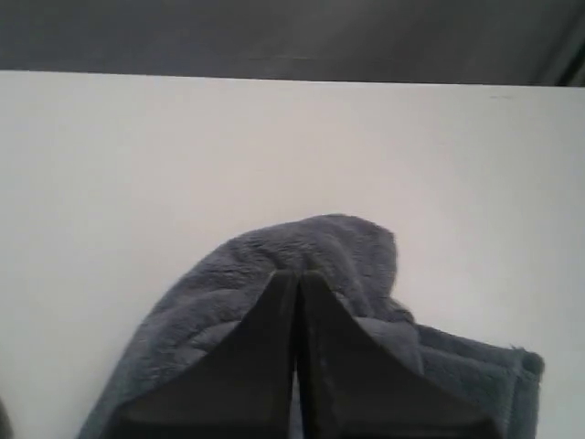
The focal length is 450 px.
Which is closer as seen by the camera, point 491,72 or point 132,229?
point 132,229

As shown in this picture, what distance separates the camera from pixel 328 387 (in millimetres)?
64

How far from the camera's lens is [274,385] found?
2.52 inches

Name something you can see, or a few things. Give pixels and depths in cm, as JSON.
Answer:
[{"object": "towel", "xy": [320, 247], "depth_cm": 28.3}]

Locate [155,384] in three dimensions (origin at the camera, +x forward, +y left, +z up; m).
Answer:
(0.218, 0.065, -0.088)

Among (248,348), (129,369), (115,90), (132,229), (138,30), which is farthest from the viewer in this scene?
(138,30)

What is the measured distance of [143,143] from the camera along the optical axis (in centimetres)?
44.2

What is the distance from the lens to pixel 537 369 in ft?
1.04

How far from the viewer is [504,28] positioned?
910 mm

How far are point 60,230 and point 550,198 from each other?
0.43 m

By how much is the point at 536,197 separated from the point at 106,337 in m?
0.38

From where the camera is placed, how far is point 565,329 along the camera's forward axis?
34.2 centimetres

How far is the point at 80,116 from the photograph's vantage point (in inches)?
18.10

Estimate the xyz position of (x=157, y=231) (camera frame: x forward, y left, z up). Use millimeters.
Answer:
(392, 116, -27)

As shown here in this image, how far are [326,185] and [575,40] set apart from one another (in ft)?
2.56

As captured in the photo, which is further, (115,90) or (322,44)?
(322,44)

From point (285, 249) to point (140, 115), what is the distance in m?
0.26

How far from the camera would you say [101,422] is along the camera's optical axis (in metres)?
0.21
